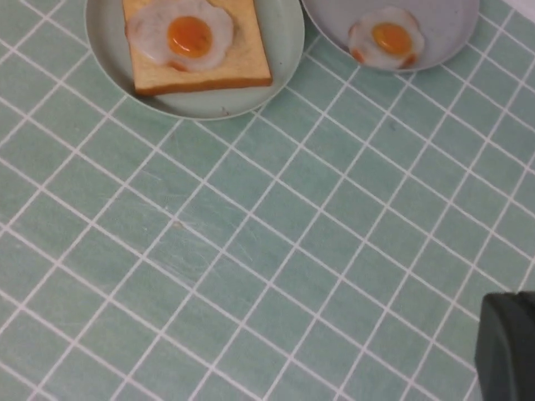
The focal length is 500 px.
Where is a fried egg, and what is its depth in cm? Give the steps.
Pixel: (180, 29)
Opposite edges: (127, 35), (232, 35)
Apparent size = 232 - 127 = 105 px
True size: about 8.8 cm
Depth = focal length * true size / apparent size = 500 * 8.8 / 105 = 41.9 cm
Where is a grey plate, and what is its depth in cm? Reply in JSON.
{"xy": [447, 17], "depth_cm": 52.4}
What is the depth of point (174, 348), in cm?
40.1
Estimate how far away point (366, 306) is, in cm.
43.9
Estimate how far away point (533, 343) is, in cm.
9.0
